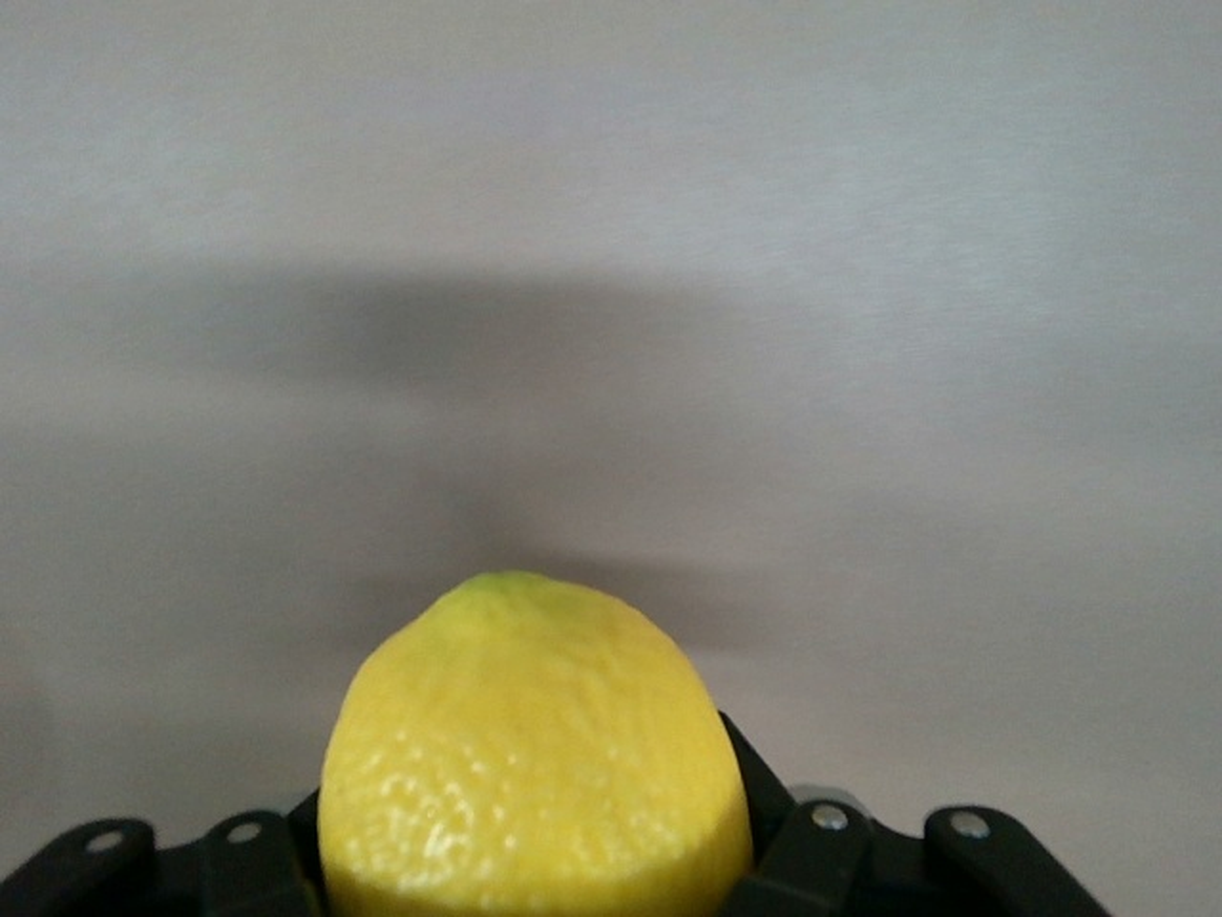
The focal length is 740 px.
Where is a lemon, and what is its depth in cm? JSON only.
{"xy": [531, 755], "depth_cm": 9.6}
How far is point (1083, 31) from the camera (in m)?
0.187
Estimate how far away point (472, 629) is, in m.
0.111
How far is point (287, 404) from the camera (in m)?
0.223
